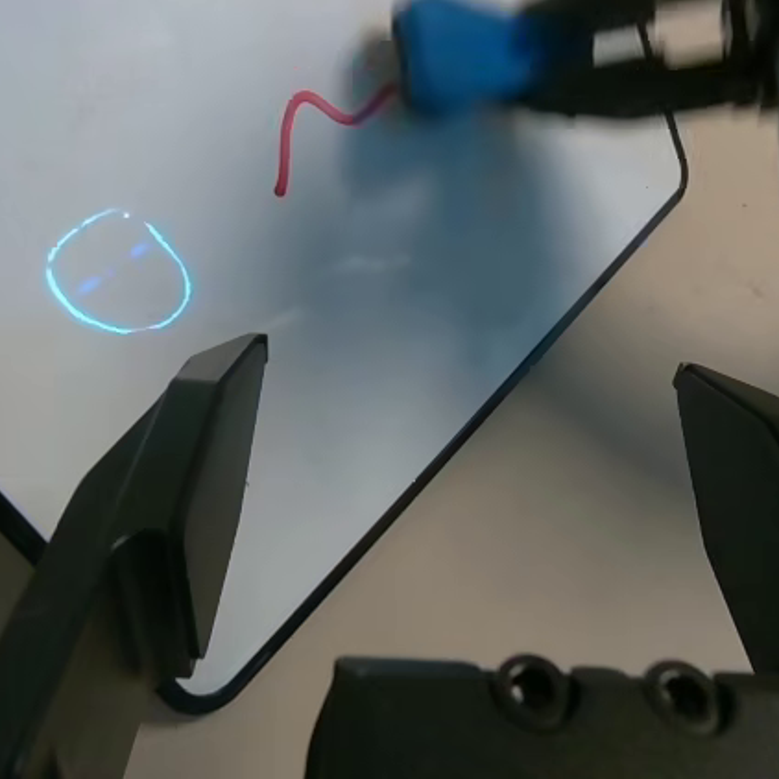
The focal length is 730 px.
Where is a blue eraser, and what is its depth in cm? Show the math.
Position in the image: (471, 54)
Edge pixels: (395, 31), (528, 88)
Size in the image = √((528 - 395)² + (88 - 31)²) = 145 px
Physical size ≈ 4.7 cm
Depth = focal length × physical size / size in the image = 730 × 4.7 / 145 = 23.7 cm
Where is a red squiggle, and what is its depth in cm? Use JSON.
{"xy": [307, 96], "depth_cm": 21.3}
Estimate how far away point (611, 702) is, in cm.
5.9
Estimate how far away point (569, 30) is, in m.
0.231
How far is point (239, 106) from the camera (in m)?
0.199
